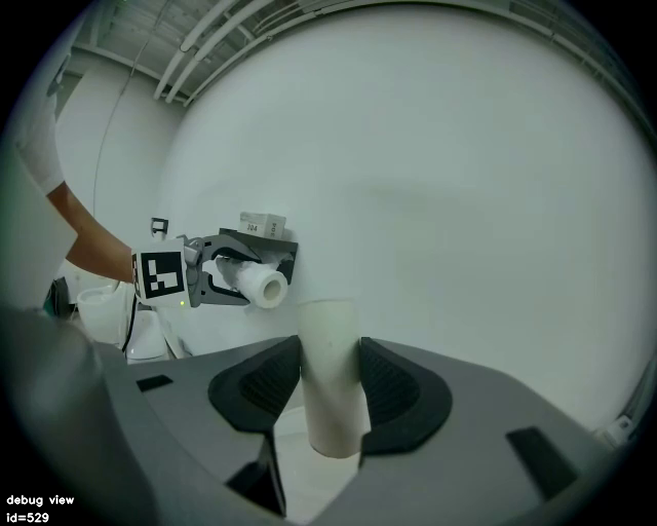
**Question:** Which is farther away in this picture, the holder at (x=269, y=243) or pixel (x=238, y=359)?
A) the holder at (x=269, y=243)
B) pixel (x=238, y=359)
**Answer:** A

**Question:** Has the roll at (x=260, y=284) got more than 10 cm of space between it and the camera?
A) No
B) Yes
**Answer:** B

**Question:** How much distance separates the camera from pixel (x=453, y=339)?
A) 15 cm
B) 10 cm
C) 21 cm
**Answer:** C

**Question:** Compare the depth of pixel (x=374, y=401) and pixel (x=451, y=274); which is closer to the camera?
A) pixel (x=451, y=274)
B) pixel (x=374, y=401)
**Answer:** B

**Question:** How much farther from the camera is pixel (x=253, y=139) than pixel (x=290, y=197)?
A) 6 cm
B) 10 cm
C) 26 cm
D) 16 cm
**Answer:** A

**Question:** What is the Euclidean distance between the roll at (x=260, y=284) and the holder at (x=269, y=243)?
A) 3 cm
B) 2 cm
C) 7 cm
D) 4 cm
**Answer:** C

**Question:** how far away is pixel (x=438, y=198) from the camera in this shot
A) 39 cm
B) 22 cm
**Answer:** B

